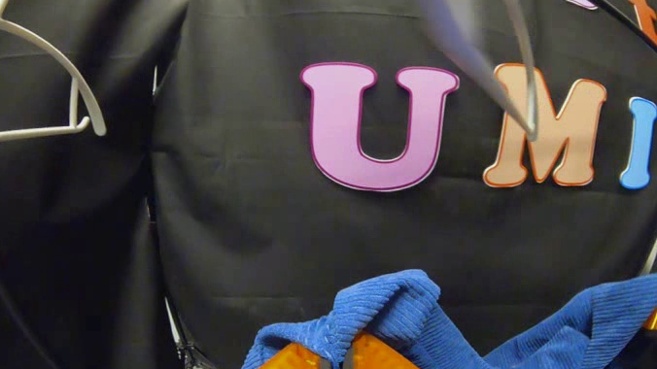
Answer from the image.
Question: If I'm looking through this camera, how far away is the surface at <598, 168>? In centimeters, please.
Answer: approximately 55.1 cm

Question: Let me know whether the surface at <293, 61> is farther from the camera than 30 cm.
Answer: yes

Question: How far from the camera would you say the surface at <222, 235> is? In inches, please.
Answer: approximately 25.1 in

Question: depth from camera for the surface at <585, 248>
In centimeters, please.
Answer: approximately 57.5 cm

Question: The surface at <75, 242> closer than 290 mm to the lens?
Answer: no

